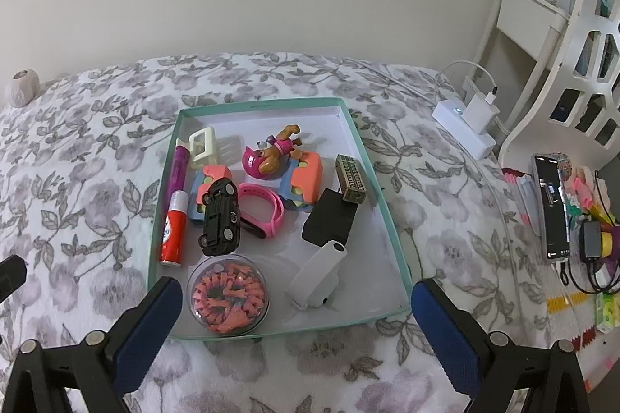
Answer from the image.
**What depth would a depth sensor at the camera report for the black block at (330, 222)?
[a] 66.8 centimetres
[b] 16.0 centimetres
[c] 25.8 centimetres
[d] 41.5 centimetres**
c

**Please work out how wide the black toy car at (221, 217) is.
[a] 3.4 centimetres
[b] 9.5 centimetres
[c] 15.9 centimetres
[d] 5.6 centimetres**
a

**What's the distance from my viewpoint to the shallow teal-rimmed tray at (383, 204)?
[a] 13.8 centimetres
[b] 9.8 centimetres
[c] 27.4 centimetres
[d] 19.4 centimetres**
c

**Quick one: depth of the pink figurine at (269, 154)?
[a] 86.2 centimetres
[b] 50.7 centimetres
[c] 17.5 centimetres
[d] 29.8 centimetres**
d

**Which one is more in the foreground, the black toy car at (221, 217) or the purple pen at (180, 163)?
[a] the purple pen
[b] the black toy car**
b

